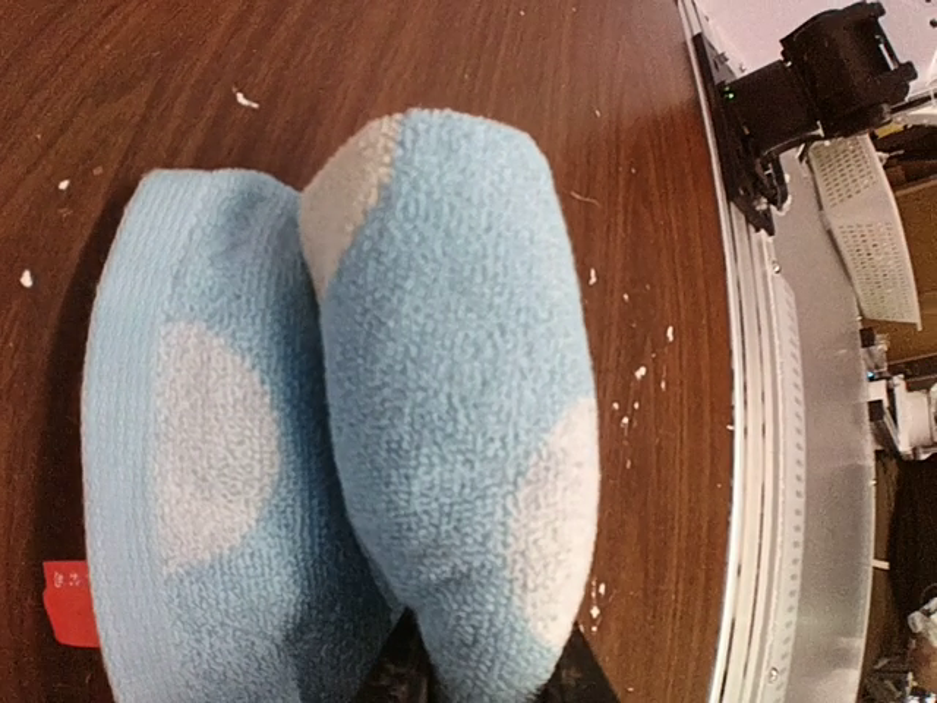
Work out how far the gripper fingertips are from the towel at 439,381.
Close to 5.8 cm.

